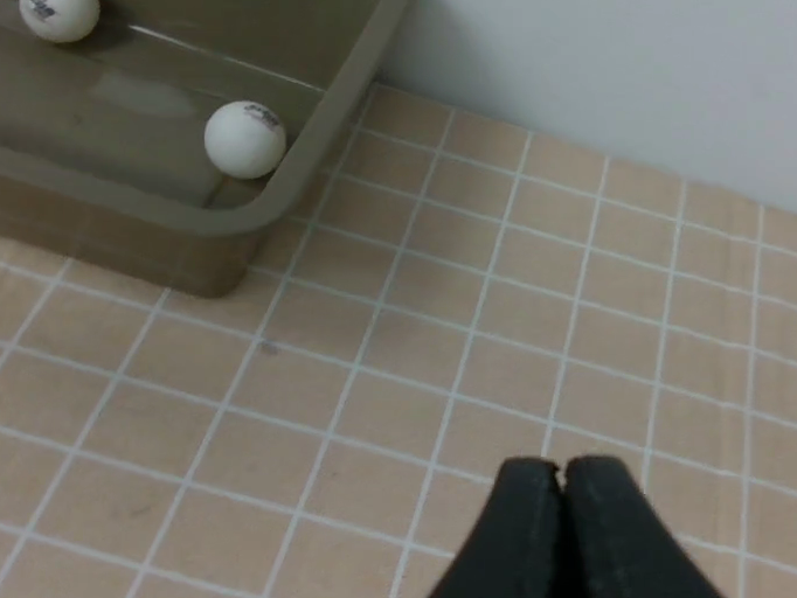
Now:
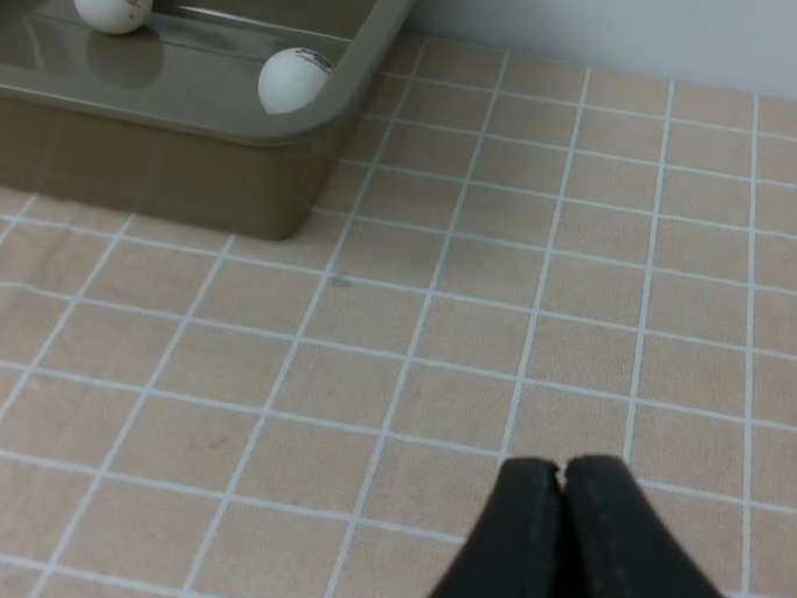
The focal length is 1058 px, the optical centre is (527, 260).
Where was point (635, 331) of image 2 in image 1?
[544, 422]
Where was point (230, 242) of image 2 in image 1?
[164, 296]
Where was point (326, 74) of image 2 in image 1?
[274, 137]
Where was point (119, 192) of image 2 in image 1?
[61, 239]
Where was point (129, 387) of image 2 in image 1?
[57, 445]
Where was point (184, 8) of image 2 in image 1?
[131, 27]
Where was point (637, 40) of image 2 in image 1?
[581, 115]
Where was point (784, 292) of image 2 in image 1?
[687, 393]
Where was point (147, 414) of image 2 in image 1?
[73, 475]
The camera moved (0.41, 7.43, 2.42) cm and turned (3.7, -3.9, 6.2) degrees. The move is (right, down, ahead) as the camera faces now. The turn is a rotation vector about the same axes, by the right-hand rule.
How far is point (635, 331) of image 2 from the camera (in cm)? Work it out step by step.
Match in image 1: (544, 422)
Lens distortion: small
Without the rotation = (544, 422) rotated by (-3.7, 3.9, -6.2) degrees = (638, 487)
Shift in y = 487 − 331 = 156 px
Pixels from centre = 487 − 260 = 227 px
Depth = (focal length × move down − pixels from centre × move ahead) ÷ shift = (1058 × 7.43 − 227 × 2.42) ÷ 156 = (7860.94 − 549.34) ÷ 156 = 7311.6 ÷ 156 = 46.9 cm
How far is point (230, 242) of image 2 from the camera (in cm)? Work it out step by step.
Match in image 1: (164, 296)
Lens distortion: small
Without the rotation = (164, 296) rotated by (-3.7, 3.9, -6.2) degrees = (250, 398)
Shift in y = 398 − 242 = 156 px
Pixels from centre = 398 − 260 = 138 px
Depth = (focal length × move down − pixels from centre × move ahead) ÷ shift = (1058 × 7.43 − 138 × 2.42) ÷ 156 = (7860.94 − 333.96) ÷ 156 = 7526.98 ÷ 156 = 48.2 cm
